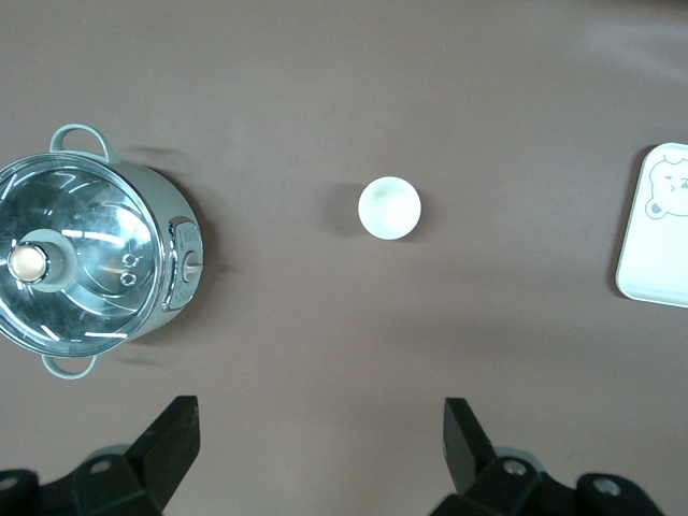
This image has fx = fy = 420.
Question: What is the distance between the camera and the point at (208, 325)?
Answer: 62.8 cm or so.

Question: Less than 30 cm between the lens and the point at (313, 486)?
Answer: nope

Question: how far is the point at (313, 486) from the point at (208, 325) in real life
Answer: About 30.2 cm, straight-line.

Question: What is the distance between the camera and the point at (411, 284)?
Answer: It's roughly 61.2 cm from the lens.

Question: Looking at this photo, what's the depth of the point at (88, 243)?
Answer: Roughly 54.9 cm.

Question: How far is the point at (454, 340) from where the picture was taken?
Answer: I'd say 61.9 cm.

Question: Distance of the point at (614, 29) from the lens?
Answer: 56.3 cm from the camera.

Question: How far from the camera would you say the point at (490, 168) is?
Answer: Close to 59.0 cm.

